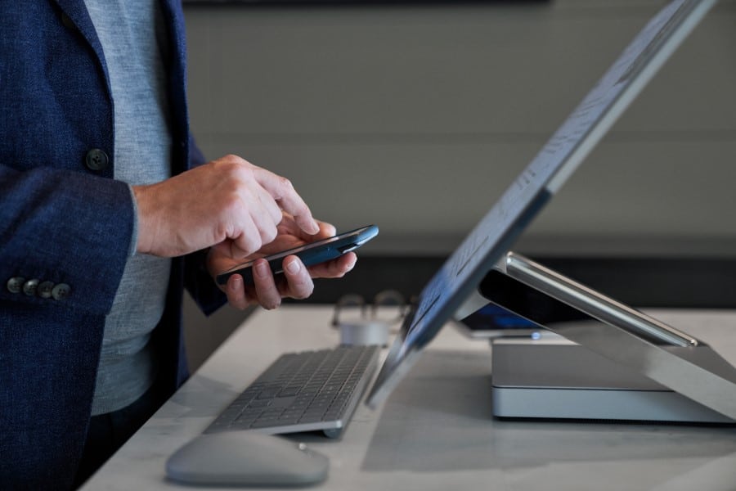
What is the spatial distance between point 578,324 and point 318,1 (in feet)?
5.39

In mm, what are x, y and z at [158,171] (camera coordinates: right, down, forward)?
(-304, -107, 1155)

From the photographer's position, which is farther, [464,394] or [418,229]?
[418,229]

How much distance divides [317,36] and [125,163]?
4.21 feet

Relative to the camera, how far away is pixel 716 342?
1.33 meters

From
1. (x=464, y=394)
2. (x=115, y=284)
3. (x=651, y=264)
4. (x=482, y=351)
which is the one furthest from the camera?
(x=651, y=264)

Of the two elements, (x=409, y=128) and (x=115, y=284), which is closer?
(x=115, y=284)

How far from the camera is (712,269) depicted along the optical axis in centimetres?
212

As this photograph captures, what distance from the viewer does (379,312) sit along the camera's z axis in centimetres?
174

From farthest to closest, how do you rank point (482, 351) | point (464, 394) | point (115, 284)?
point (482, 351) > point (464, 394) > point (115, 284)

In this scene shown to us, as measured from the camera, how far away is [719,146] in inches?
86.5

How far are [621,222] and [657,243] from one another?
0.11 m

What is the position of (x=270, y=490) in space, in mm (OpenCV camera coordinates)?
(-83, 209, 679)

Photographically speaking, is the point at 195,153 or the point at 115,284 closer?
the point at 115,284

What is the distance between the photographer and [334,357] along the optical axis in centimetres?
114

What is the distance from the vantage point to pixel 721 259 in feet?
7.00

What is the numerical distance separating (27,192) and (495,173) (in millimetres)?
1633

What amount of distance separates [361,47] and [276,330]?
3.49ft

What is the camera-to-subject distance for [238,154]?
233cm

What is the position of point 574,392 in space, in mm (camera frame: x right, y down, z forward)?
(223, 158, 859)

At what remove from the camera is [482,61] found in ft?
7.34

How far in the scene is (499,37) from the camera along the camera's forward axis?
2221mm

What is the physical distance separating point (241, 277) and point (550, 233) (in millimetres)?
1407
